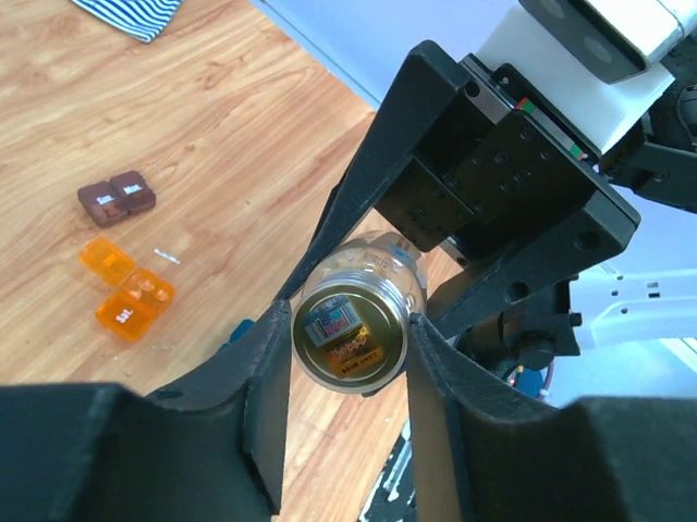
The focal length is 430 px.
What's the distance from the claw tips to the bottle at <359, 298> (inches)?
0.6

